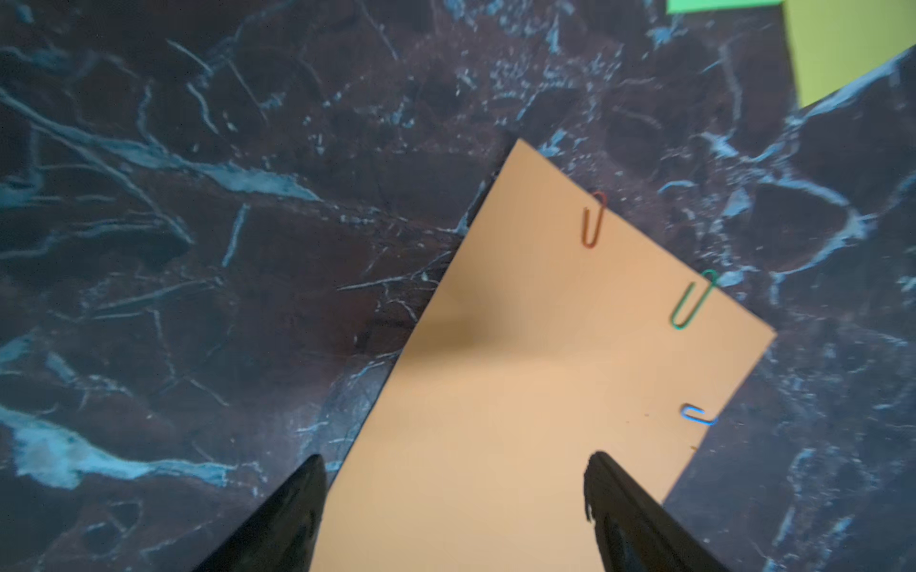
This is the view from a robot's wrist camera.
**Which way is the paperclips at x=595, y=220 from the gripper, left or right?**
The answer is right.

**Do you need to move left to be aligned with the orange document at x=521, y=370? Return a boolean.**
false

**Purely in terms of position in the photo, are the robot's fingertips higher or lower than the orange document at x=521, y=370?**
In the photo, the robot's fingertips appear lower than the orange document at x=521, y=370.

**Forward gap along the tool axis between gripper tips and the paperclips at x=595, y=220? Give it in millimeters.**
67 mm or so.

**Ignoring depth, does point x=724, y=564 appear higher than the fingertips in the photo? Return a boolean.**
False.

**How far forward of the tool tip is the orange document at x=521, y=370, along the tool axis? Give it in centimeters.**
It's 4.5 cm.

